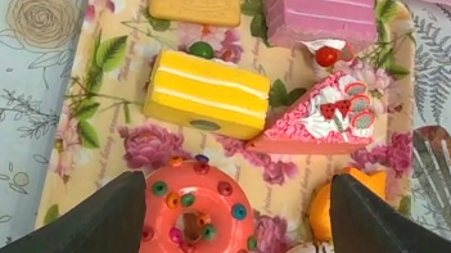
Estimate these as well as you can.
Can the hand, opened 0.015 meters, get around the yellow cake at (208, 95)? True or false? False
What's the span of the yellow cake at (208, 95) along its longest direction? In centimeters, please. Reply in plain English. Measured along its longest side, the yellow cake at (208, 95) is about 6 centimeters.
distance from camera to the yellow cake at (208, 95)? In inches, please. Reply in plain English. Along the camera's viewing axis, the yellow cake at (208, 95) is 12 inches out.
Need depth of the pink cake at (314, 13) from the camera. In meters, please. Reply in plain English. The pink cake at (314, 13) has a depth from the camera of 0.34 meters.
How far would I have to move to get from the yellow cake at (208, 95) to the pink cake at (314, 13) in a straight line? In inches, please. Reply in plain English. The pink cake at (314, 13) lies at a distance from the yellow cake at (208, 95) of about 4 inches.
